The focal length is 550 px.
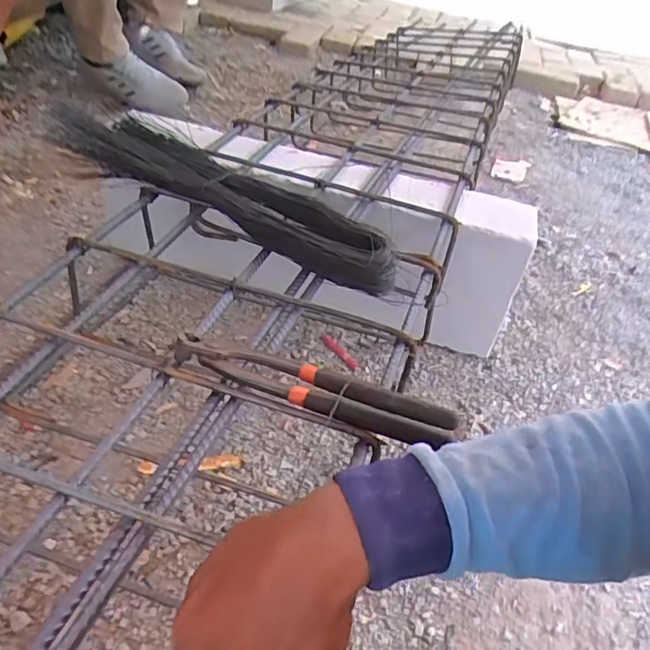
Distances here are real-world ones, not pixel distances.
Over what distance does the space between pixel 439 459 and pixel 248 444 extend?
395 millimetres

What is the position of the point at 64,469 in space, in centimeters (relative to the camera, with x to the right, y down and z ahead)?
(-27.8, 15.5, 59.3)

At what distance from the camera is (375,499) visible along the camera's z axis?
0.252 metres

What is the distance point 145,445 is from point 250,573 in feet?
1.339

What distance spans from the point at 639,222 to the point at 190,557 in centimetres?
111.3

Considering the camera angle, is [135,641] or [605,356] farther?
[605,356]

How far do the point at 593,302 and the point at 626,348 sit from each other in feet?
0.340

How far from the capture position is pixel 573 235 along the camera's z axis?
1.087m

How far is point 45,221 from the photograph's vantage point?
94.8 centimetres

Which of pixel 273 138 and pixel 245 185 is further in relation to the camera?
pixel 273 138

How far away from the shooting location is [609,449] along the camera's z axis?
270 mm

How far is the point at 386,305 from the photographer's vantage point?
21.63 inches

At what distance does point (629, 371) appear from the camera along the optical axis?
31.46 inches

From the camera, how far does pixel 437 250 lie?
0.666m

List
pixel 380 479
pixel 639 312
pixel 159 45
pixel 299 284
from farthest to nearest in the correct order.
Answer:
1. pixel 159 45
2. pixel 639 312
3. pixel 299 284
4. pixel 380 479

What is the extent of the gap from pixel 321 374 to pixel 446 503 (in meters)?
0.194

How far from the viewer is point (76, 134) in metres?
0.652

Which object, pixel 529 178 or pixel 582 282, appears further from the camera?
pixel 529 178

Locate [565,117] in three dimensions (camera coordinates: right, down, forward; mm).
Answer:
(720, -624, 1664)

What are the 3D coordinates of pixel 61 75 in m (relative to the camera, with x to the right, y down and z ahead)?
(-0.673, -0.637, 1.414)

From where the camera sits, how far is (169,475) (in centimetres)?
37.3

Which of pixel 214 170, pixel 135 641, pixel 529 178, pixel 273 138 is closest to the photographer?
pixel 135 641

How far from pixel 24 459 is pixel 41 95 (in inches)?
41.09
